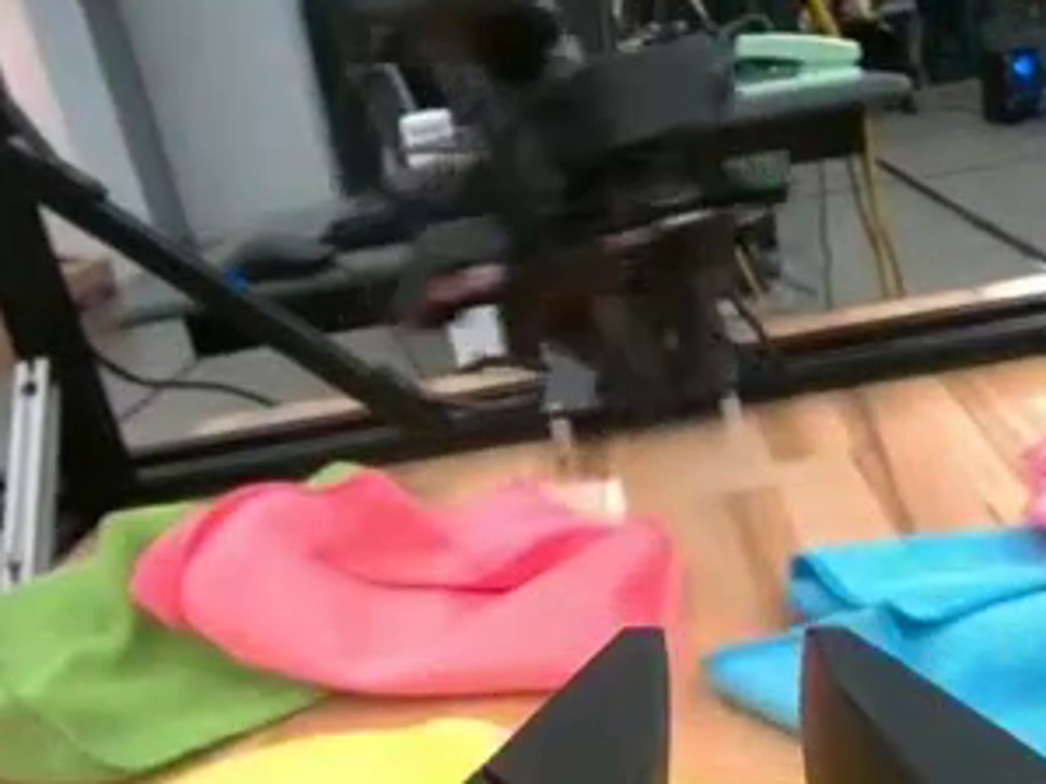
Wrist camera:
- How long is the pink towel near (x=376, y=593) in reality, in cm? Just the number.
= 22.8
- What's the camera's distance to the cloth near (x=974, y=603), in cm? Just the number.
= 41.3
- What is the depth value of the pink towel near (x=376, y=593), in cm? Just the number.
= 49.5
